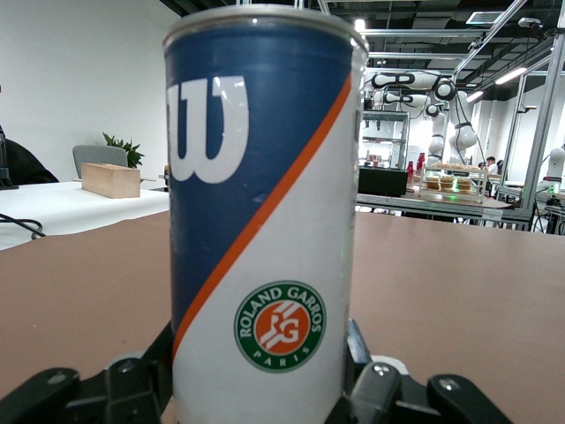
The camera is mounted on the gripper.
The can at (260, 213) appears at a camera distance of 0.098 m.
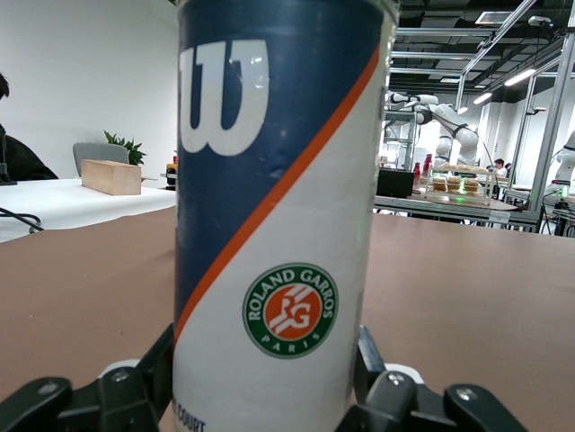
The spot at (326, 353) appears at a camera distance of 0.112 m.
